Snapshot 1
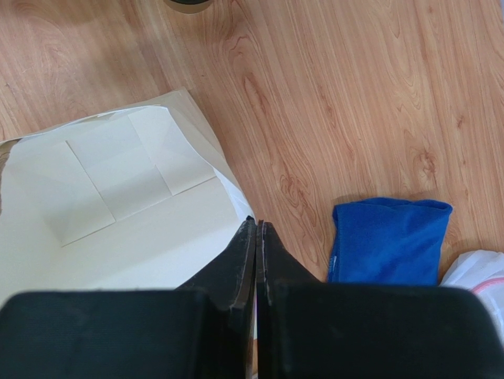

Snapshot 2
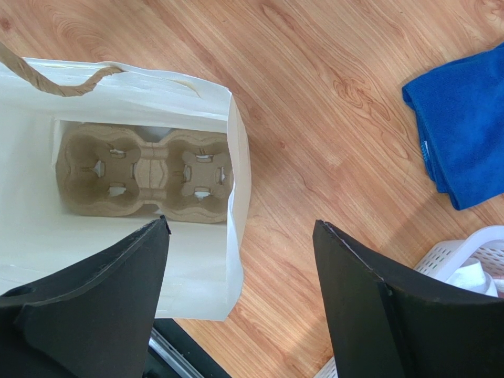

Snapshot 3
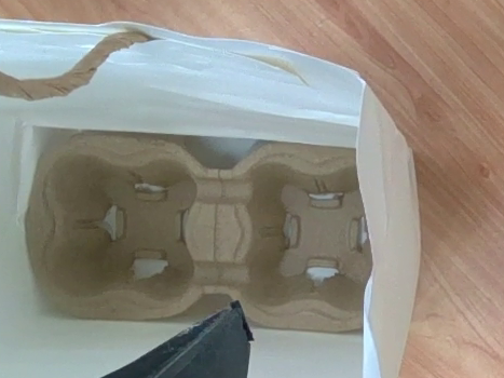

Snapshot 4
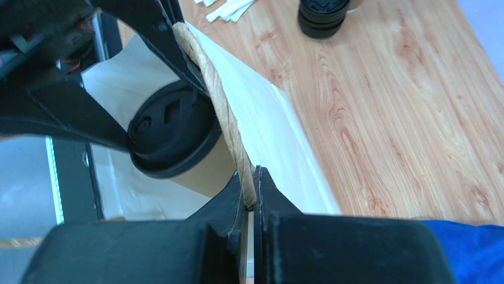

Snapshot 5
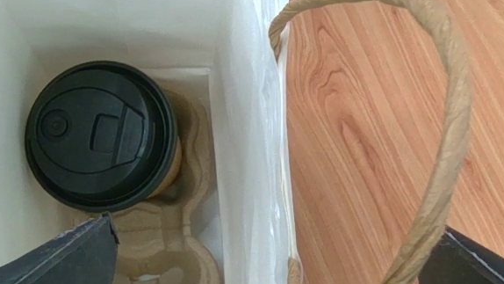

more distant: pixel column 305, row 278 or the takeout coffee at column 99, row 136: Pixel column 305, row 278
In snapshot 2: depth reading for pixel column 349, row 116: 418 millimeters
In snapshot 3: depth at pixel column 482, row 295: 409 millimeters
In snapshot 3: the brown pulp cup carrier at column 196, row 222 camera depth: 441 millimeters
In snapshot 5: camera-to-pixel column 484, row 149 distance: 472 millimeters
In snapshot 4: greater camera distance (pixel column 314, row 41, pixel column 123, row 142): Pixel column 314, row 41
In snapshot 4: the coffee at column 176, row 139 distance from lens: 186 millimeters
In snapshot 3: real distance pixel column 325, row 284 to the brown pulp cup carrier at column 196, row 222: 87 millimeters
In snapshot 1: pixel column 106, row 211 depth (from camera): 389 millimeters
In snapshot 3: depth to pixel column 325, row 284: 431 millimeters
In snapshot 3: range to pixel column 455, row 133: 412 millimeters
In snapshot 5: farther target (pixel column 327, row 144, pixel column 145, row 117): Pixel column 327, row 144
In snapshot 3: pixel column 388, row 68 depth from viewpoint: 422 millimeters
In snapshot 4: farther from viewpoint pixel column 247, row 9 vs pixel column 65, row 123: Pixel column 247, row 9
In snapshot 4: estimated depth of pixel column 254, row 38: 537 millimeters
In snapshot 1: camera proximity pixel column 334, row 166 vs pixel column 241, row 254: Pixel column 241, row 254
